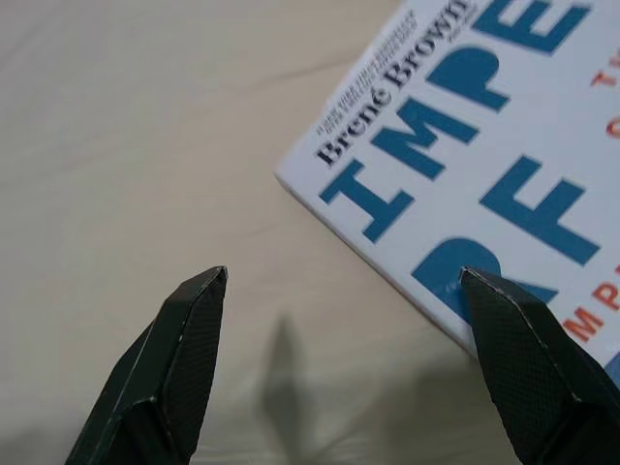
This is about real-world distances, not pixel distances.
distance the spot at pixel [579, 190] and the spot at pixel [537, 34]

6.9 cm

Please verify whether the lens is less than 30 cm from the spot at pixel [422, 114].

Yes

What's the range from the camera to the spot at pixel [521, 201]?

Approximately 13.4 cm.

